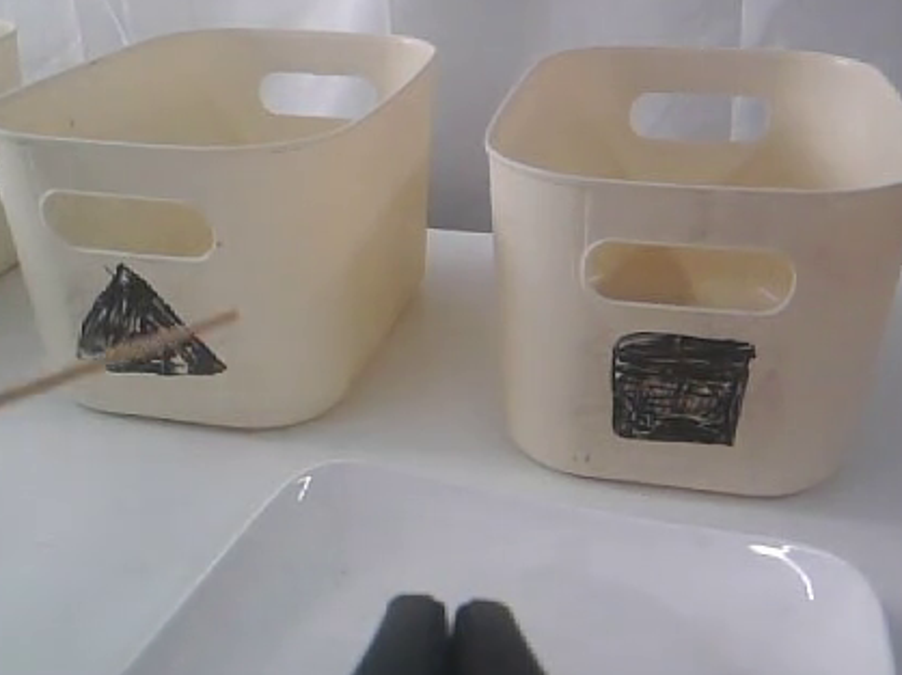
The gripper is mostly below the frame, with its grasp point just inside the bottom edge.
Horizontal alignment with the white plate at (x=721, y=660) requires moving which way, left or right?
right
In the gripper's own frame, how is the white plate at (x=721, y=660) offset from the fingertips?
9.6 centimetres to the right, 14.3 centimetres down, 20.8 centimetres forward
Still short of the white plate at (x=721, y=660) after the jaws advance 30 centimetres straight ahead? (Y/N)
N
